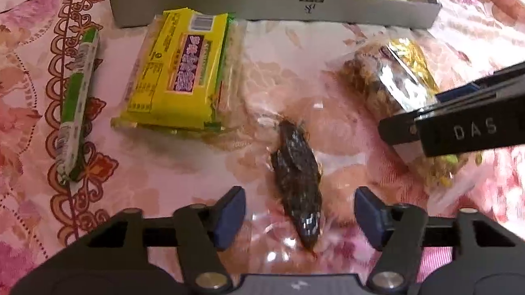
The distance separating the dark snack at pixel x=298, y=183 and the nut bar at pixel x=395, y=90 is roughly 10 cm.
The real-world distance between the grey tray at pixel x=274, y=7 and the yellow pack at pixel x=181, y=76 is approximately 13 cm.
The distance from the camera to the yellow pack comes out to 17 cm.
